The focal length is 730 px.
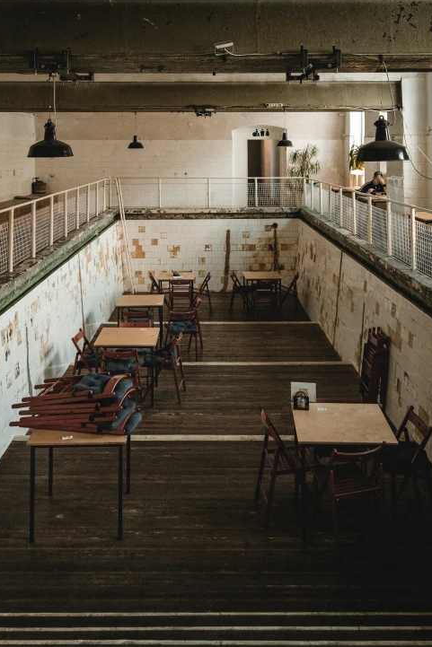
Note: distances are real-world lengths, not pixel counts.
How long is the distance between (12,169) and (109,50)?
1299 centimetres

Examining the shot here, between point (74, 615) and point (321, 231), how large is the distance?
975 centimetres

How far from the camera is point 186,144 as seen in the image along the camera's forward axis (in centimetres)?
2028

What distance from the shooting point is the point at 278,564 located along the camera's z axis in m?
5.02

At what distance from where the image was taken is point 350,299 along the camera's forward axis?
1024 cm

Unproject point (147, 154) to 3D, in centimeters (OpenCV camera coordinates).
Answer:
(-189, -467, 2027)

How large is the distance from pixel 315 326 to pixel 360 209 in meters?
3.43

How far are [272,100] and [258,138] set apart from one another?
23.6 feet

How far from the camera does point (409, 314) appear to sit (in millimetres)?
7144

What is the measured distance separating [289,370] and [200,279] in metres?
7.57

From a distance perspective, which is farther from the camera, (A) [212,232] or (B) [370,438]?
(A) [212,232]

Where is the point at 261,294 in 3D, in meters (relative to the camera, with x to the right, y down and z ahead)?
(0.95, -0.60, 15.19)

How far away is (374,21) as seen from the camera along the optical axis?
19.4 ft

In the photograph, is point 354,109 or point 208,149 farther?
point 208,149

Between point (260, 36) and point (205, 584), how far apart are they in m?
4.21

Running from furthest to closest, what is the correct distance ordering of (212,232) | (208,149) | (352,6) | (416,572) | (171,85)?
1. (208,149)
2. (212,232)
3. (171,85)
4. (352,6)
5. (416,572)

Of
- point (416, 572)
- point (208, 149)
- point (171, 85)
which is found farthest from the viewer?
point (208, 149)

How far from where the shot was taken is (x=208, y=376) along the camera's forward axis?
9747 mm

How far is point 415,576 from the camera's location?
15.8 feet

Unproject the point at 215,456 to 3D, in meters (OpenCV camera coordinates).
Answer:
(-0.01, 1.25, 6.91)

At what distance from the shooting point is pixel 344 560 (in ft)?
16.6

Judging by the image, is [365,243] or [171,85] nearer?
[365,243]

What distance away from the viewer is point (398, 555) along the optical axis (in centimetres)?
507
